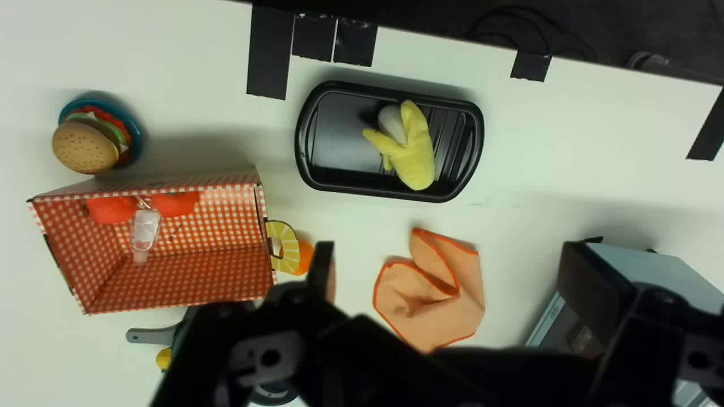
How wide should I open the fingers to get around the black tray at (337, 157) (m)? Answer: 0.151
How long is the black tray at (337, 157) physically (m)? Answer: 0.255
